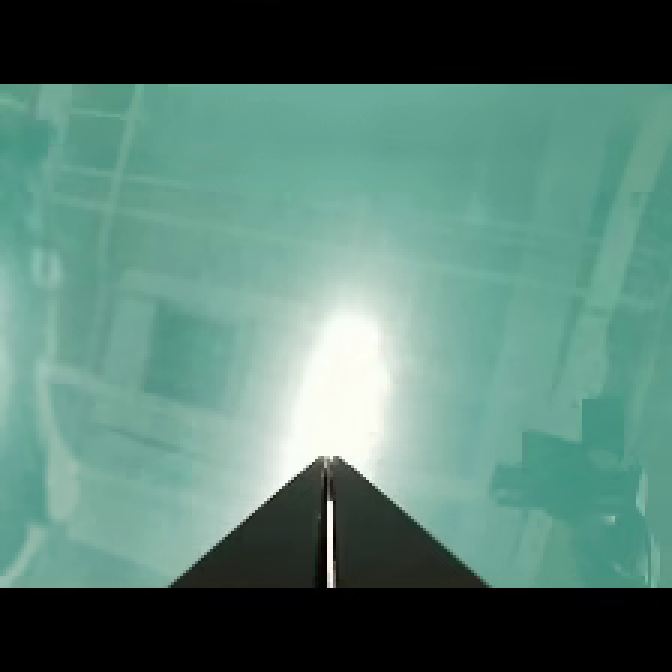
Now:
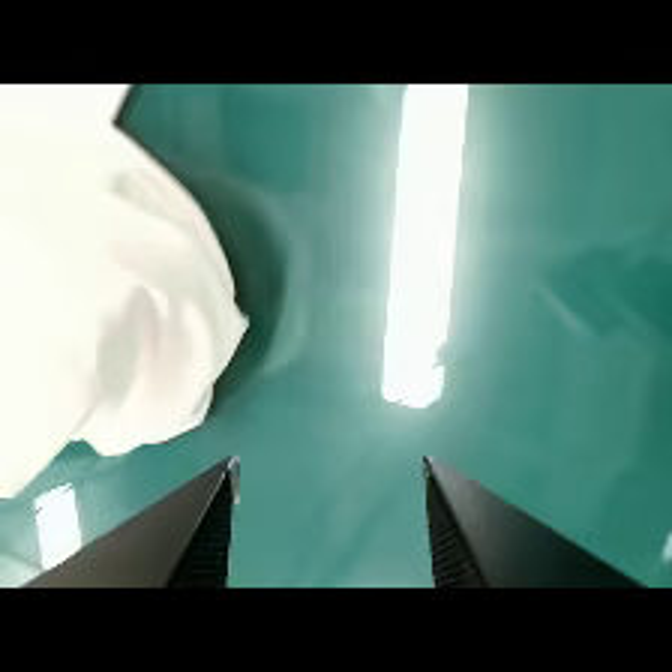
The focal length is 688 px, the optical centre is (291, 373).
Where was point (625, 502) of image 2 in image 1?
out of view
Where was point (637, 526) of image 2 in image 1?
out of view
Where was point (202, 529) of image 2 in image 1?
on the gripper
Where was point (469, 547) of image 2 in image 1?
on the gripper
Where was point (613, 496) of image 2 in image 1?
out of view
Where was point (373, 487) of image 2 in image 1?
out of view
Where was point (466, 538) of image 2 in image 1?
on the gripper
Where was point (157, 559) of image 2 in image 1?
on the gripper
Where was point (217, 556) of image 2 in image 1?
on the gripper
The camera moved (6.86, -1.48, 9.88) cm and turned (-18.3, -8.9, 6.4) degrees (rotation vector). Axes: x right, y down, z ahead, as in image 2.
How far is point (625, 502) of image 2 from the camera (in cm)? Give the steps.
Match in image 1: out of view, so can't triangulate
Depth by eye ≈ 27.6 cm
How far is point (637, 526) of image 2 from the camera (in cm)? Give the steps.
Match in image 1: out of view, so can't triangulate
Depth by eye ≈ 27.7 cm
